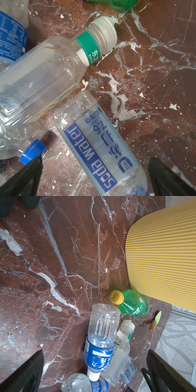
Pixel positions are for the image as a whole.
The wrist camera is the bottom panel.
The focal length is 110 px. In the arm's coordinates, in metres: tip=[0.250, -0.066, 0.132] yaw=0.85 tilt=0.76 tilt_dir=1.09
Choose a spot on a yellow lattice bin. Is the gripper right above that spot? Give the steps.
Yellow lattice bin: at (184, 264)
Going straight down, the gripper lands at: (42, 309)
Offset right in the picture ≈ 0.211 m
Offset up in the picture ≈ 0.066 m
Picture right, in the arm's axes = (cos(yaw), sin(yaw)) = (cos(0.85), sin(0.85)) = (0.660, 0.751)
Picture up, in the arm's axes = (-sin(yaw), cos(yaw)) = (-0.751, 0.660)
Move = offset right · picture right + offset up · picture up = 0.211 · (0.660, 0.751) + 0.066 · (-0.751, 0.660) = (0.090, 0.202) m
Goal = tip + move = (0.250, -0.066) + (0.090, 0.202) = (0.340, 0.136) m
Length of the move = √(0.090² + 0.202²) = 0.221 m
Lined up (within 0.02 m)? 0.221 ≥ 0.02, so no
